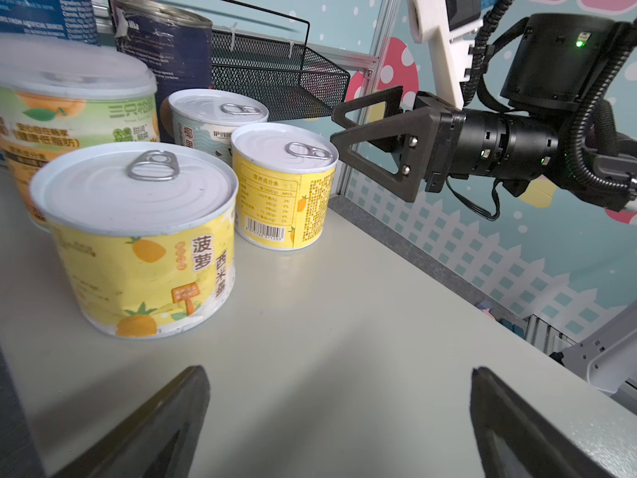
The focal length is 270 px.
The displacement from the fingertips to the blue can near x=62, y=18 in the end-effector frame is 0.170 m left, 0.123 m up and 0.145 m forward.
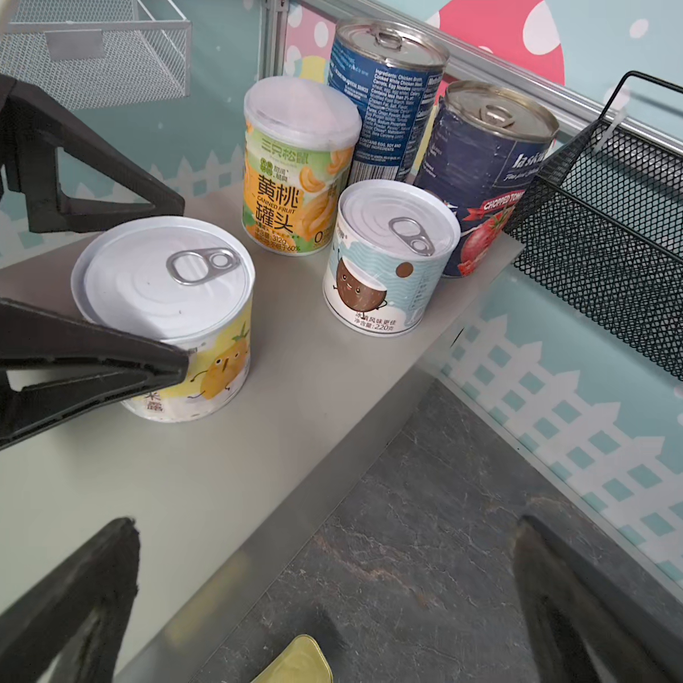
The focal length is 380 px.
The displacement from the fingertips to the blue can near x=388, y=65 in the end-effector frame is 0.045 m right, 0.118 m up and 0.233 m forward.
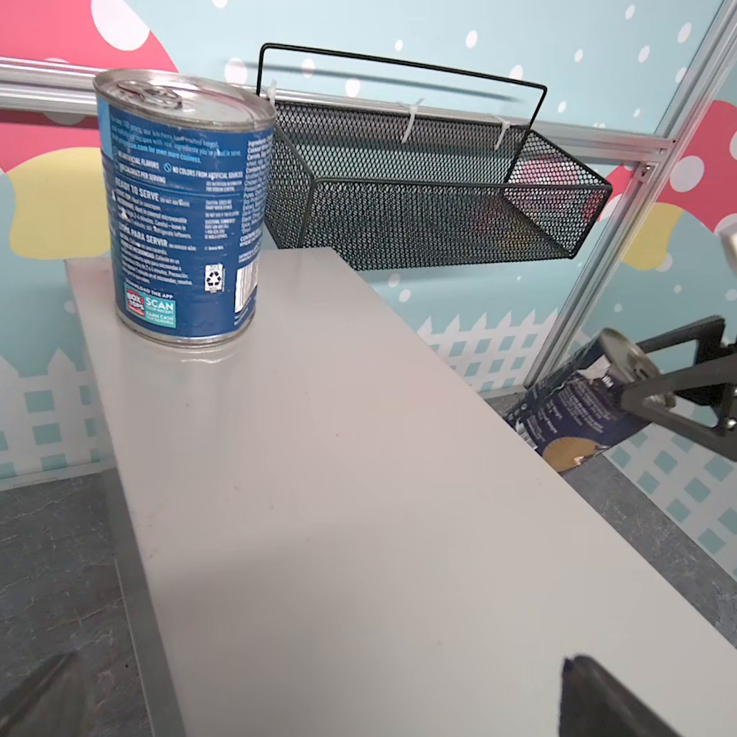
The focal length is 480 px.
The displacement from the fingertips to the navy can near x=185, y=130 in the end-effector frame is 0.056 m left, 0.096 m up and 0.175 m forward.
